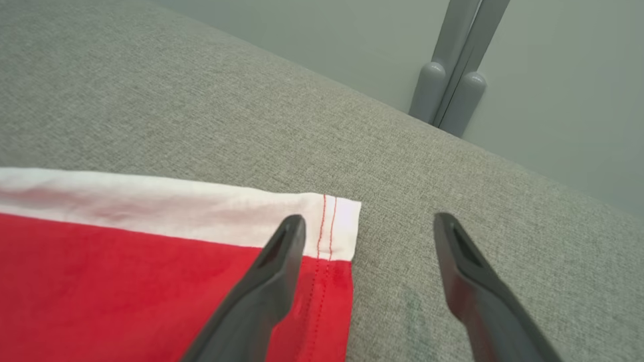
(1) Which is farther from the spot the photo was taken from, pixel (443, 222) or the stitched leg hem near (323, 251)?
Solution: stitched leg hem near (323, 251)
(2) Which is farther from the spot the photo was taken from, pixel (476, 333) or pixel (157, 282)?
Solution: pixel (157, 282)
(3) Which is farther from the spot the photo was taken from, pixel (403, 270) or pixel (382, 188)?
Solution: pixel (382, 188)
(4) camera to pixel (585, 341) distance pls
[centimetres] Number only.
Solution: 12.7
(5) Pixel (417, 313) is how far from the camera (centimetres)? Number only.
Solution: 12.8
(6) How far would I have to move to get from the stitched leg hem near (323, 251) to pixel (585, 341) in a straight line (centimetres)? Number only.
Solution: 12.1
